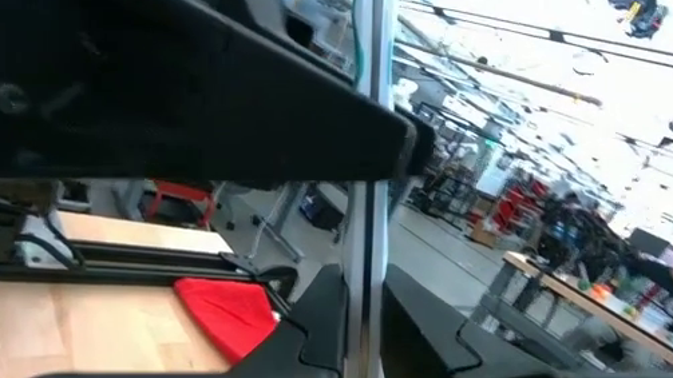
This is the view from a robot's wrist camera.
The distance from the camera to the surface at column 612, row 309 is 2.2 m.
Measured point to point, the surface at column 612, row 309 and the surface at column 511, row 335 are 0.5 m apart.
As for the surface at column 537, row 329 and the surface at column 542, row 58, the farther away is the surface at column 542, row 58.
